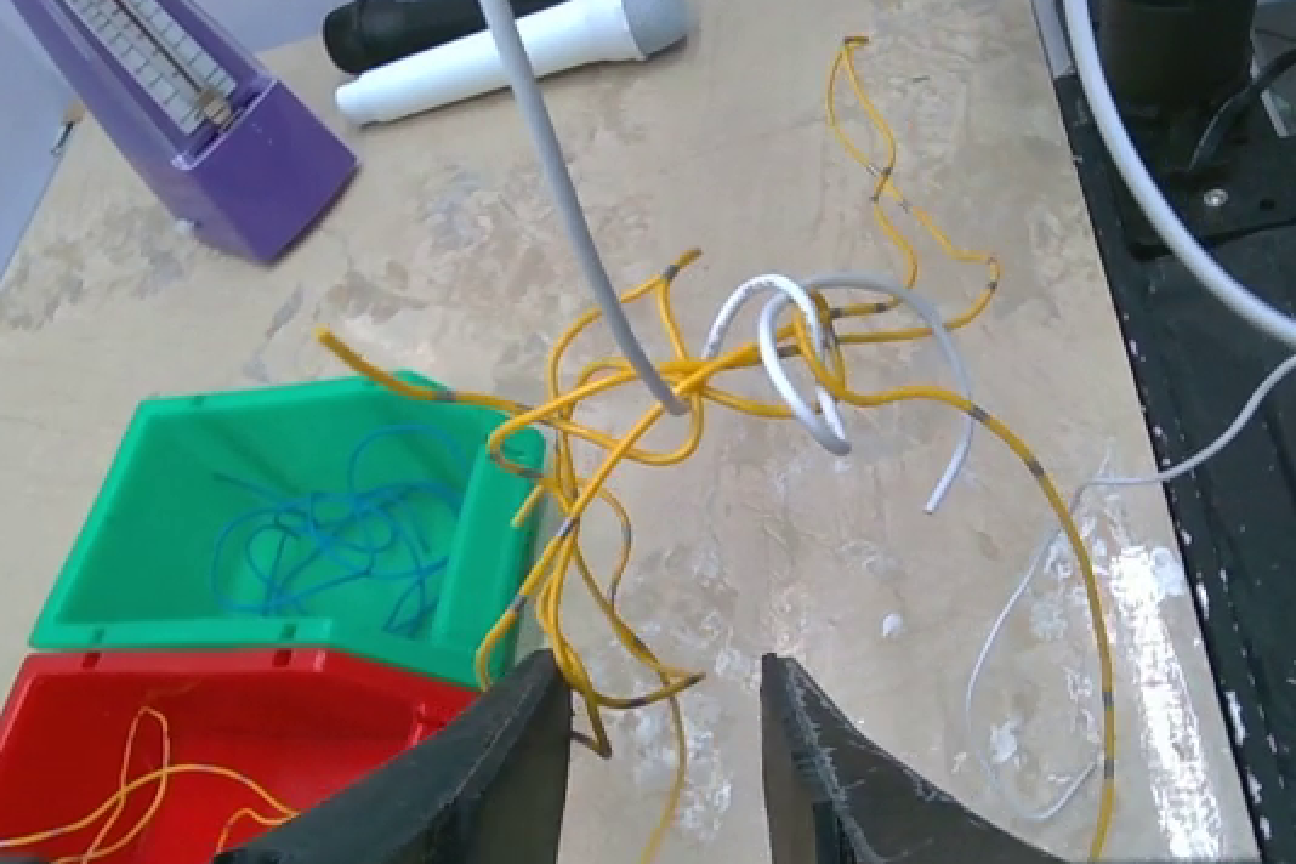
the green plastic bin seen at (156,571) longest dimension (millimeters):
187
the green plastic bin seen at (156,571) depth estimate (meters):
0.416
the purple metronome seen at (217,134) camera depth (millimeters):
538
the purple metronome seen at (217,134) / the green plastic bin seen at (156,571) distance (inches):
10.9
